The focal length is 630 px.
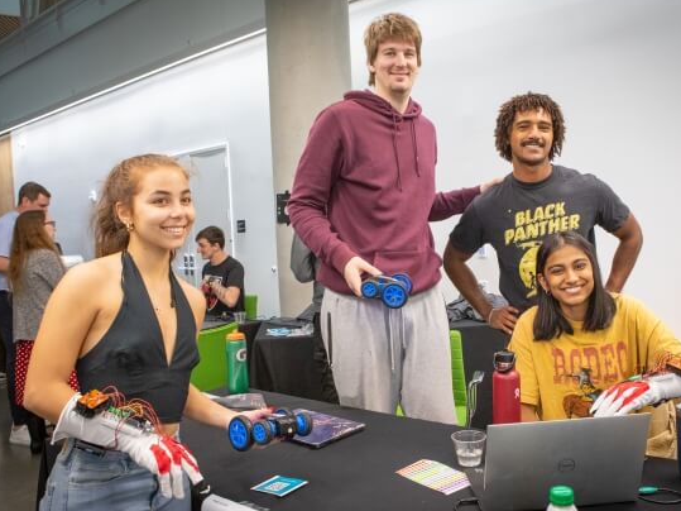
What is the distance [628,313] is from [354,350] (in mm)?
827

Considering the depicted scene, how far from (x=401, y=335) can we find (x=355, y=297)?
0.18 meters

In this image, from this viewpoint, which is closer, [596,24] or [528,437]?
[528,437]

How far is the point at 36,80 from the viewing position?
30.4 ft

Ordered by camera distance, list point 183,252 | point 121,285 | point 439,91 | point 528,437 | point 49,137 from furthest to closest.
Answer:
1. point 49,137
2. point 183,252
3. point 439,91
4. point 121,285
5. point 528,437

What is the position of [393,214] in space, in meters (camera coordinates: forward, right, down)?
(1.91, 0.16, -0.12)

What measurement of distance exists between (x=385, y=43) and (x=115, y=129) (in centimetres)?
789

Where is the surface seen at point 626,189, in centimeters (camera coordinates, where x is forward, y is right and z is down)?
(427, 195, -45)

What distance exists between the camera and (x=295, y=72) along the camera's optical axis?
455 cm

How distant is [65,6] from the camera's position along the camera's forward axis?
8301 mm

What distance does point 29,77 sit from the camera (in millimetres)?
9378

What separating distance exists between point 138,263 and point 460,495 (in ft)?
2.81

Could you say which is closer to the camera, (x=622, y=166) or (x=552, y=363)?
(x=552, y=363)

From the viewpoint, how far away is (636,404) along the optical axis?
1408 mm

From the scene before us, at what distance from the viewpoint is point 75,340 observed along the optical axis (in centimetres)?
129

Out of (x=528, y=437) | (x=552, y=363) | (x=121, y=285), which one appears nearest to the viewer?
(x=528, y=437)

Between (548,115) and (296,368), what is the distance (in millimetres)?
2101

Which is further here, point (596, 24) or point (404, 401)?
point (596, 24)

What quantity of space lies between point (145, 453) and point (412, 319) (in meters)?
0.94

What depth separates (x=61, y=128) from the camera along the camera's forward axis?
33.3 feet

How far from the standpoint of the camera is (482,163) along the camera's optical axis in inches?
198

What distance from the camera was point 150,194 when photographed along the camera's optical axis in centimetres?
139

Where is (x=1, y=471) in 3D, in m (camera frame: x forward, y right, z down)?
(3.74, -1.98, 1.26)
